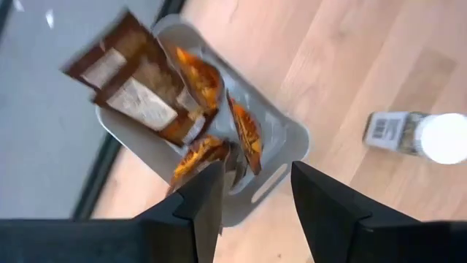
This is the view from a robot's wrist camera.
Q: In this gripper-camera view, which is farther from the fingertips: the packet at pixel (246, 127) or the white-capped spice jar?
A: the white-capped spice jar
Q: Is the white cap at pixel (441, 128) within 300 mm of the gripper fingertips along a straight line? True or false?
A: true
